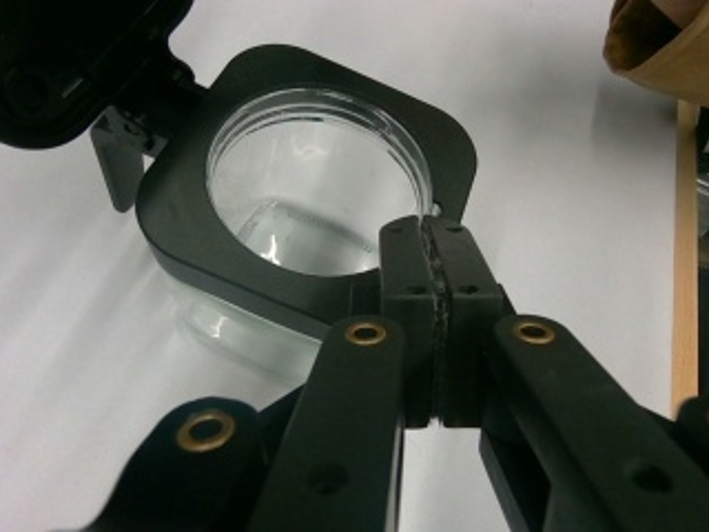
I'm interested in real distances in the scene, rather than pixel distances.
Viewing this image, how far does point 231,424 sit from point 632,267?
0.744ft

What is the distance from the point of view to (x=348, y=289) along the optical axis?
3.76 inches

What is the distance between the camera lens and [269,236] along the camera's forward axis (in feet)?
0.663

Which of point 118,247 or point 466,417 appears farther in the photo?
point 118,247

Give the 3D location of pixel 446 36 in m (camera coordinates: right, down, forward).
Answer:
(0.054, -0.134, 0.277)

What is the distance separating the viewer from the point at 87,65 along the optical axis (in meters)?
0.113

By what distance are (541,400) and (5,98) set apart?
0.117 meters

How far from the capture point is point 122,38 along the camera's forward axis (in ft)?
0.384

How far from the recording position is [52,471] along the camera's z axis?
155mm

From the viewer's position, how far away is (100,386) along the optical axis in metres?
0.167

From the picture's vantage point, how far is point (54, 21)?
10.5cm

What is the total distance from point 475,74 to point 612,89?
9.2 centimetres

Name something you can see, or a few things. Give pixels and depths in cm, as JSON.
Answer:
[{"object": "square black collar", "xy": [280, 275], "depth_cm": 10.9}]

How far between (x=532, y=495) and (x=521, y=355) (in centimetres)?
2.0

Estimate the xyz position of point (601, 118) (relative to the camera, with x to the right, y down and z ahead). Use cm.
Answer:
(14.5, -8.6, 27.1)

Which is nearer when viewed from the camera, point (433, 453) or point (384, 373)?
point (384, 373)

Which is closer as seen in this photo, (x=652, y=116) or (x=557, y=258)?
(x=557, y=258)

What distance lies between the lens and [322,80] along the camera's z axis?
0.133 metres
